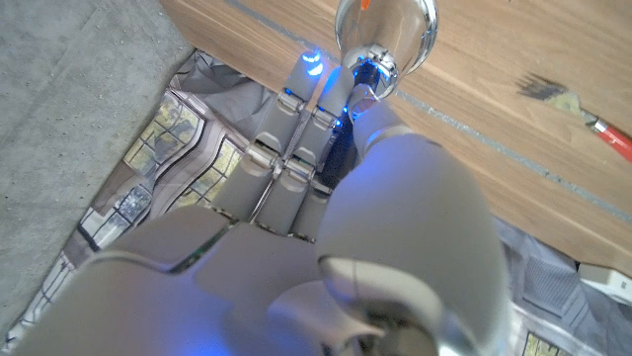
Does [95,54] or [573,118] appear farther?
[95,54]

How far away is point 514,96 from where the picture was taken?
290mm

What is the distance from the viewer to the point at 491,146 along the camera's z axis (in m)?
0.398

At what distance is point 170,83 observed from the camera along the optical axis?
2.032 feet

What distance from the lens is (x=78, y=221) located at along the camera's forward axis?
578mm

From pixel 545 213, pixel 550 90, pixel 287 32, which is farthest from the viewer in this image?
pixel 545 213

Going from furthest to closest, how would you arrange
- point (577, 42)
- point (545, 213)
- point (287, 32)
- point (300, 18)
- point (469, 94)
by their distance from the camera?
point (545, 213) → point (287, 32) → point (300, 18) → point (469, 94) → point (577, 42)

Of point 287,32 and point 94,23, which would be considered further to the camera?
point 94,23

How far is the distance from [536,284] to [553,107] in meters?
0.608

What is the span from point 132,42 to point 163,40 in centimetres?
8.3

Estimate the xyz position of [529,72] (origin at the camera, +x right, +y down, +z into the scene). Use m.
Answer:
(0.245, -0.122, 0.256)

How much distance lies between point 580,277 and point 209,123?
1123 millimetres

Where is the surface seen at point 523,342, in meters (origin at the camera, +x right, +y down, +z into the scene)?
(0.549, 0.390, 0.591)

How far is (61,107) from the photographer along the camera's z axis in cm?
44.4

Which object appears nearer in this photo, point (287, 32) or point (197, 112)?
point (287, 32)

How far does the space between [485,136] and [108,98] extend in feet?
2.647

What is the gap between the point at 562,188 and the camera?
1.318 feet

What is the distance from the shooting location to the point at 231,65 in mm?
630

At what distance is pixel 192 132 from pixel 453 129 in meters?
0.624

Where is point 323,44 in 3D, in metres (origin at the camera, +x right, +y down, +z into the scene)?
(0.006, -0.224, 0.378)

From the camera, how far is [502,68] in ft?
0.875

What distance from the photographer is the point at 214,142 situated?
587 millimetres

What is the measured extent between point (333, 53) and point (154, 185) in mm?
505
